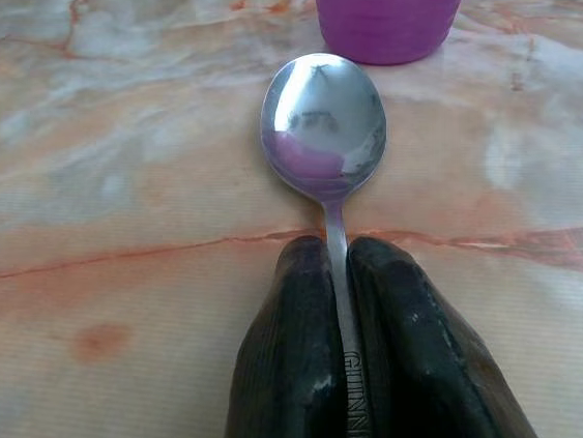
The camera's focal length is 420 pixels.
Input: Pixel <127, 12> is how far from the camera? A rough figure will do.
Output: 220 mm.
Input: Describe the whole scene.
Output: Two dark gripper fingers are on either side of the handle of a shiny metal spoon, which has raised lettering on it. The surface below has a marble-like pattern in cream, grey and orange. The lower part of a purple object is visible at the top of the photo.
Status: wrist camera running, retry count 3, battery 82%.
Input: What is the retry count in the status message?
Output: The retry count is 3.
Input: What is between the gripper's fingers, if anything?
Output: The handle of a metal spoon.
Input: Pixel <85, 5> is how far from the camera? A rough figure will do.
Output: 231 mm.
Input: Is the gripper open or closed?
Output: The gripper is nearly closed, with its two fingers close together.
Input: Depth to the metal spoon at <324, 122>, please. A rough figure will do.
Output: 131 mm.
